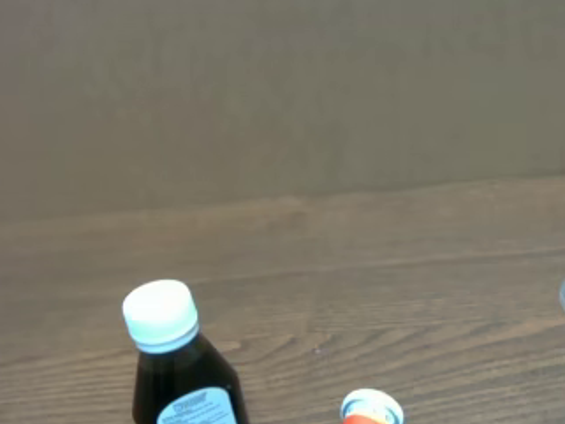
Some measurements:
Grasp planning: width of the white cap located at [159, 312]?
That'd be about 2.9cm.
